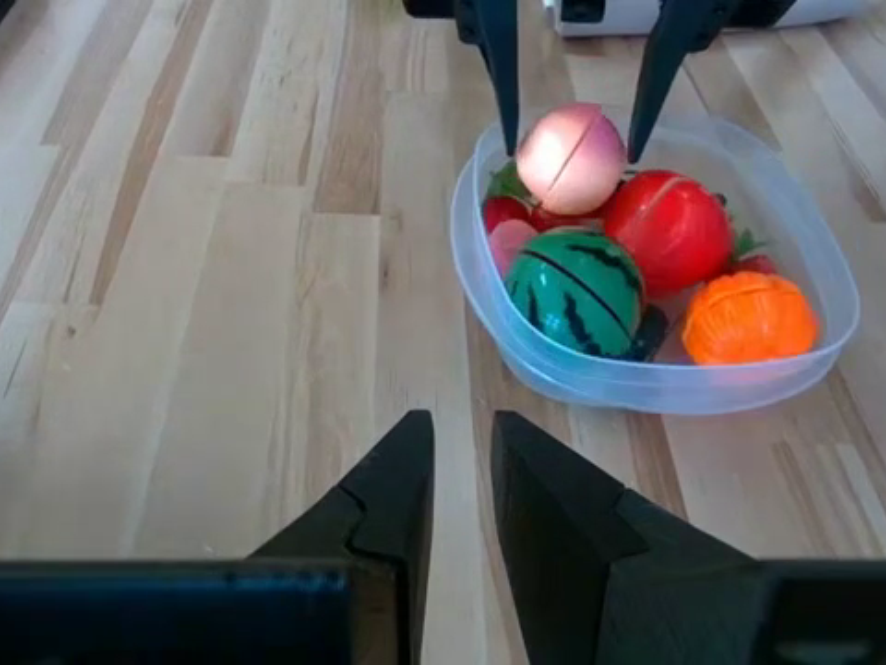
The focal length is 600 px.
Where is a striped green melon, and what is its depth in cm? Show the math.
Pixel: (574, 285)
Endpoints: (554, 340), (606, 236)
Size in pixels = √((606 − 554)² + (340 − 236)²) = 116 px
True size ≈ 4.9 cm
Distance from the camera = focal length × true size / size in pixels = 600 × 4.9 / 116 = 25.3 cm
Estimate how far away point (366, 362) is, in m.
0.28
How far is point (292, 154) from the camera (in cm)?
35.9
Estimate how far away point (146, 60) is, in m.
0.41
